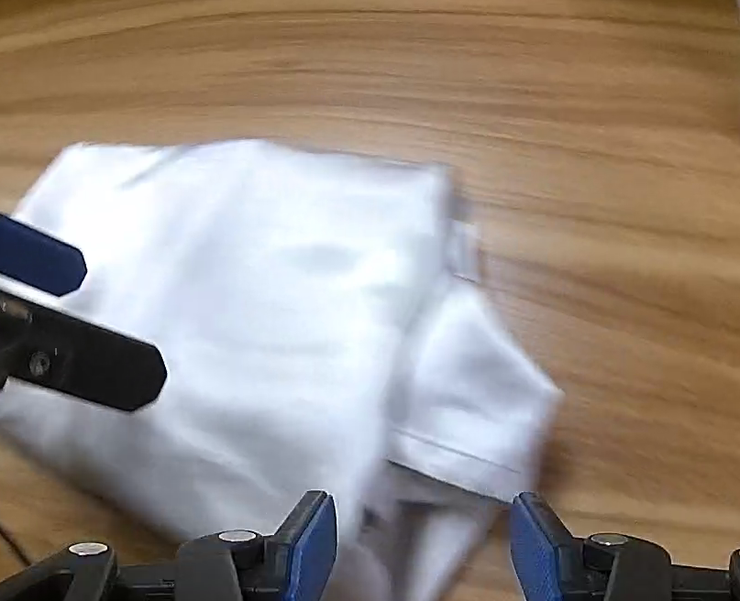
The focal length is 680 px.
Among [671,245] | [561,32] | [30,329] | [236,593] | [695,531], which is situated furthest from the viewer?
[561,32]

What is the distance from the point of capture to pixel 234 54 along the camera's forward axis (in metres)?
0.428

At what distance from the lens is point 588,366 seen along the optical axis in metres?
0.264

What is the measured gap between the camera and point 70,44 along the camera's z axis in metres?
0.500

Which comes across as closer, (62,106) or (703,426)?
(703,426)

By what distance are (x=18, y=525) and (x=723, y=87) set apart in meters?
0.430

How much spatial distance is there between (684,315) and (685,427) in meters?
0.051

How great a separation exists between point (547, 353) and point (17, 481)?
0.260 m

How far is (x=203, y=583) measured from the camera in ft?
0.263

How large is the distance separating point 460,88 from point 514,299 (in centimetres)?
14.1

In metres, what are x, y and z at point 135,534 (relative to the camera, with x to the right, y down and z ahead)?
(-0.104, 0.098, 0.270)

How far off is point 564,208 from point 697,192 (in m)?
0.067

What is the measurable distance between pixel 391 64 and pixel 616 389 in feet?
0.769

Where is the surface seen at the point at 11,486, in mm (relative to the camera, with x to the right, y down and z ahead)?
(-183, 88, 299)

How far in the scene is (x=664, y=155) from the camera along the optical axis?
1.024 ft

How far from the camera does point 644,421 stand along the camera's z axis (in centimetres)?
24.7

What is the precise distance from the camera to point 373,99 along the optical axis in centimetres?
37.2

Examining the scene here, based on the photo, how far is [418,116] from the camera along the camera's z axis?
0.357 m

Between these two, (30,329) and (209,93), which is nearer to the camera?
(30,329)

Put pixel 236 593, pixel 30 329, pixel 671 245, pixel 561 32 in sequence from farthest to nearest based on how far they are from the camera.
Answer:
pixel 561 32, pixel 671 245, pixel 30 329, pixel 236 593

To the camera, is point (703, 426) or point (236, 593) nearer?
point (236, 593)

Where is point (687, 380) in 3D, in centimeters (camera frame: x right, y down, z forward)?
(12.6, 3.1, 25.0)

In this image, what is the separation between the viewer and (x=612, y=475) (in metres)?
0.239
